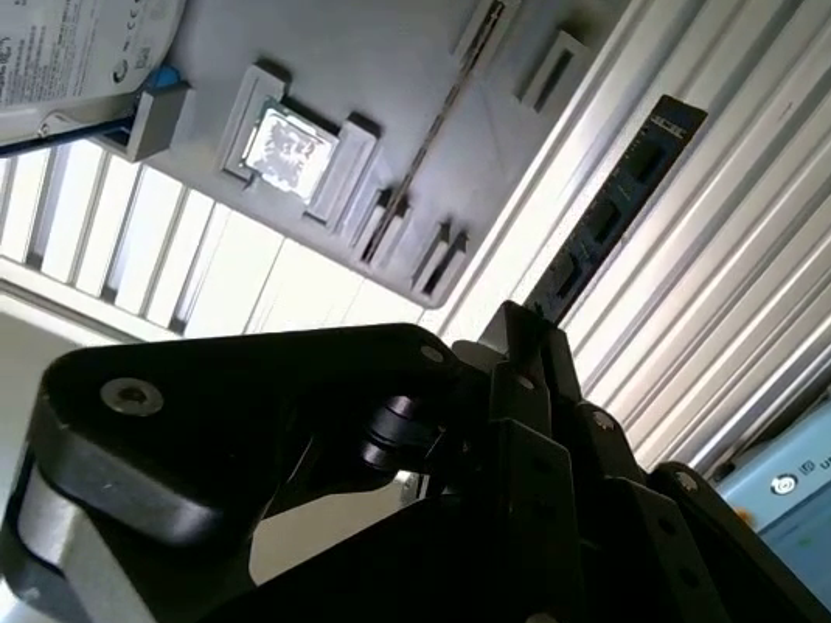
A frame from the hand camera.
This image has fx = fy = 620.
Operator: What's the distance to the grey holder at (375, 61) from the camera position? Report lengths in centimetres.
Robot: 28.8 centimetres, roughly.
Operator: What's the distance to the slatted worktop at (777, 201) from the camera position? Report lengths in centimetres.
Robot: 33.4 centimetres, roughly.
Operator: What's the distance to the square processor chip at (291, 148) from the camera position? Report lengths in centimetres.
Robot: 29.7 centimetres, roughly.
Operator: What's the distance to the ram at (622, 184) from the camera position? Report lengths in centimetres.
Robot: 14.3 centimetres, roughly.
